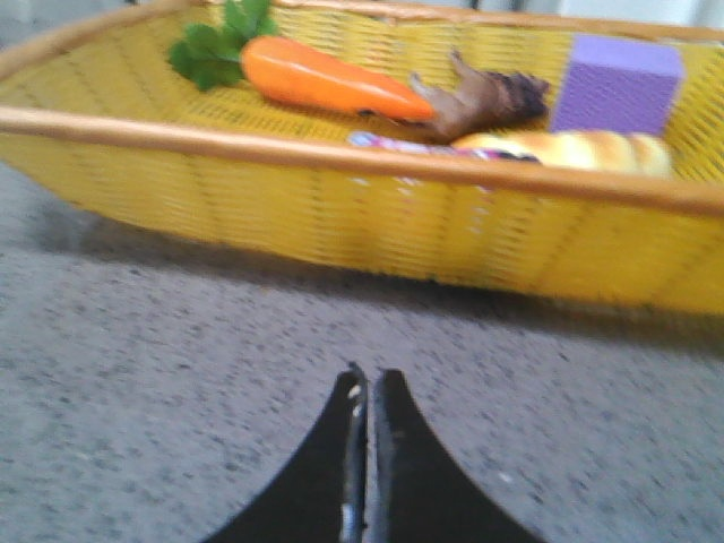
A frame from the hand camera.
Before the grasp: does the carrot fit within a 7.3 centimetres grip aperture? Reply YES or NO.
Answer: YES
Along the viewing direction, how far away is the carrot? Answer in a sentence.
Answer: The depth of the carrot is 35.9 centimetres.
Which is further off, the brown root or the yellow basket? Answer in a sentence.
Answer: From the camera's viewpoint, the farther of the brown root and the yellow basket is the brown root.
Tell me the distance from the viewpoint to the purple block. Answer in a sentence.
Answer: Relative to the camera, the purple block sits at a depth of 32.3 centimetres.
